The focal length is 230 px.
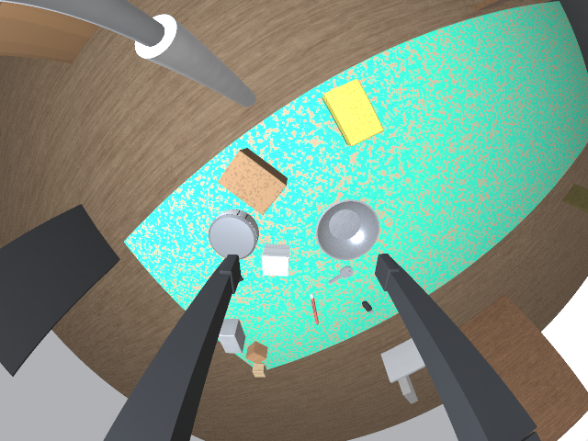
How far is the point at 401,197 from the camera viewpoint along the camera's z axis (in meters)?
0.388

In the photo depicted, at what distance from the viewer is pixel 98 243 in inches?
51.68

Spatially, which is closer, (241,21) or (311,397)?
(241,21)

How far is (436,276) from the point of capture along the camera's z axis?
1.484 ft

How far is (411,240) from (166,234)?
482 mm

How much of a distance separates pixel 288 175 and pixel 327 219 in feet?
0.324

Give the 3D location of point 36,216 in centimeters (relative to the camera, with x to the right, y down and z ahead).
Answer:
(-261.1, -4.2, 131.5)

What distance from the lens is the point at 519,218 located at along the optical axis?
0.402 m

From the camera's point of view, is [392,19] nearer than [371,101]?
No

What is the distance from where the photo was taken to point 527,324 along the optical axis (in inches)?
46.70

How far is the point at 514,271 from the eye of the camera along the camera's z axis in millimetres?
1534

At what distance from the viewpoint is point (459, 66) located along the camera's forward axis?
0.293m

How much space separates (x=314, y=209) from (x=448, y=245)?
30.9 centimetres

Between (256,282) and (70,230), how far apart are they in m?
1.636

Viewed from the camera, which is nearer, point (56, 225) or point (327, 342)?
point (327, 342)

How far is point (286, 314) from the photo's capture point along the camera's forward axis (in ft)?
1.581

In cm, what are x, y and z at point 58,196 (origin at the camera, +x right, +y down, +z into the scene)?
(-200.7, -20.7, 125.3)
